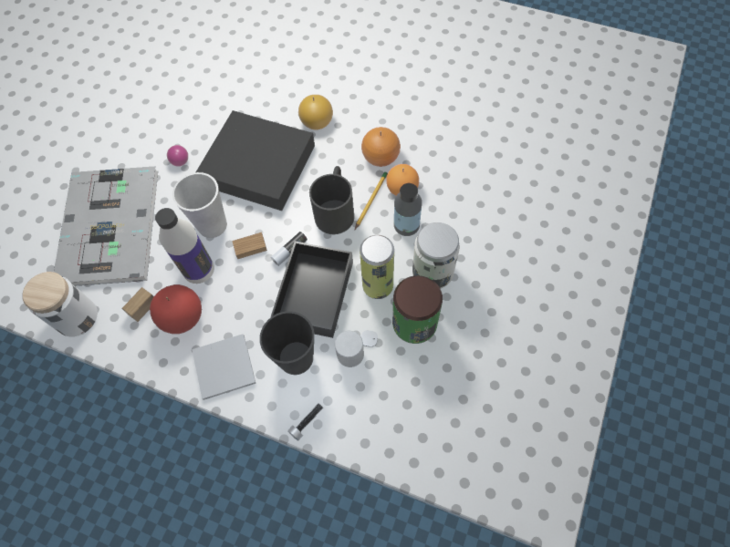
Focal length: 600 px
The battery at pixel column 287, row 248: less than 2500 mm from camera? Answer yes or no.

Yes.

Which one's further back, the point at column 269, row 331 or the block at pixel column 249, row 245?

The block at pixel column 249, row 245.

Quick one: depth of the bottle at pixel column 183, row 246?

924 mm.

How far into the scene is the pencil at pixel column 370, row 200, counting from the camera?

1090 mm.

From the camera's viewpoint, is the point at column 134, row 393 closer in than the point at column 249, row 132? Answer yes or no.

No.

